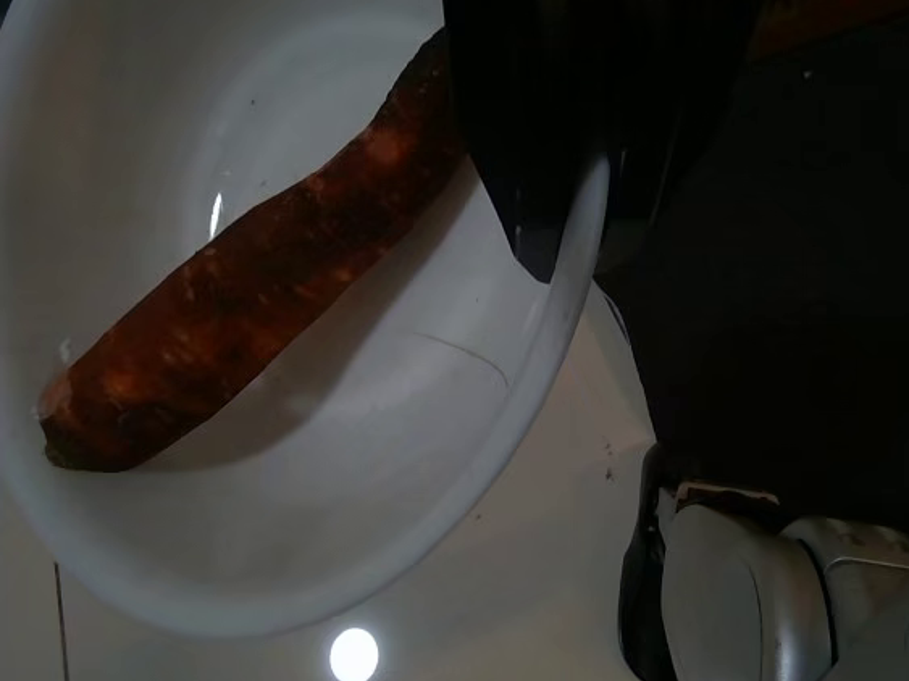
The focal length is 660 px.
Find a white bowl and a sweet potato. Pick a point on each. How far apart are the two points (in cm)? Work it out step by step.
White bowl: pixel (291, 431), depth ≈ 14.0 cm
Sweet potato: pixel (242, 292), depth ≈ 13.2 cm
Offset across the image ≈ 3.0 cm
Depth offset = 14.0 - 13.2 = 0.8 cm
Total distance = sqrt(offset across the image^2 + depth offset^2) = sqrt(3.0^2 + 0.8^2) = 3.1 cm
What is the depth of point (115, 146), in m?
0.152
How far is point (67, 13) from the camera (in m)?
0.143
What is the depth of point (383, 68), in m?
0.147
